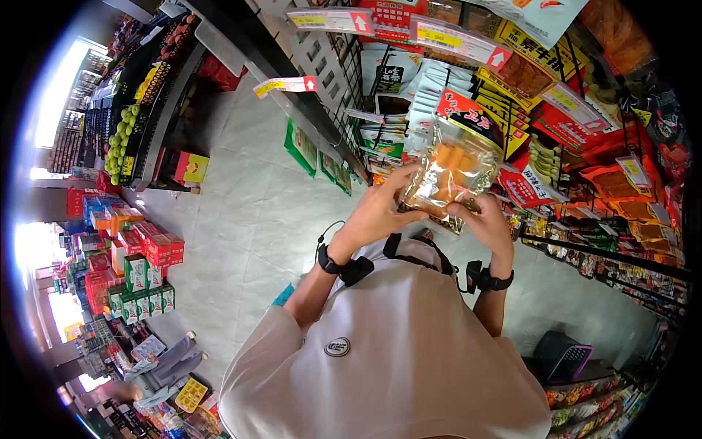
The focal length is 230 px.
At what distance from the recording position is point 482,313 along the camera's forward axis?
1.250ft

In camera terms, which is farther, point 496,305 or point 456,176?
point 496,305

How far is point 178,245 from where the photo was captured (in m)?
1.867

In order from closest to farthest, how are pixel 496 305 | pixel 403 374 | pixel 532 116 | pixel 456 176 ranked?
1. pixel 403 374
2. pixel 456 176
3. pixel 496 305
4. pixel 532 116

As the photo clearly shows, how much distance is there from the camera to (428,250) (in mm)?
535

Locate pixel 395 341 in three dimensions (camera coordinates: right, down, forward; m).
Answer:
(0.045, 0.148, 0.242)

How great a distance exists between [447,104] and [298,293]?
0.433m

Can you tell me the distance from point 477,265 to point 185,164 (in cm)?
227.1

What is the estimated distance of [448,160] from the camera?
326 mm

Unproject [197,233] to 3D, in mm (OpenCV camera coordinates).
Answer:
(-1660, 145, 1885)

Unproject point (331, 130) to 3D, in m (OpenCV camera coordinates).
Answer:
(-0.066, -0.220, 0.522)

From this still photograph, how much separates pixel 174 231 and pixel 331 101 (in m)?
2.459

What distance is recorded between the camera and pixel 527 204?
0.591 meters

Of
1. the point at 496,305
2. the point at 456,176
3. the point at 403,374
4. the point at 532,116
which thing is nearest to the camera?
the point at 403,374

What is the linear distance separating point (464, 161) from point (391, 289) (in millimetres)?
244

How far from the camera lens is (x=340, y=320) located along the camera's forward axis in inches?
12.28

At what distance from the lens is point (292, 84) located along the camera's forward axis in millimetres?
274

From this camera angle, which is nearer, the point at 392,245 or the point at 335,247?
the point at 335,247

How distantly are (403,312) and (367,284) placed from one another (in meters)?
0.118

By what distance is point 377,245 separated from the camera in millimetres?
569

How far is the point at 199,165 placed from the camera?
5.889 feet

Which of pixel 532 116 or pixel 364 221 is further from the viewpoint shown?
pixel 532 116

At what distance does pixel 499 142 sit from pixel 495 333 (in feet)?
1.263
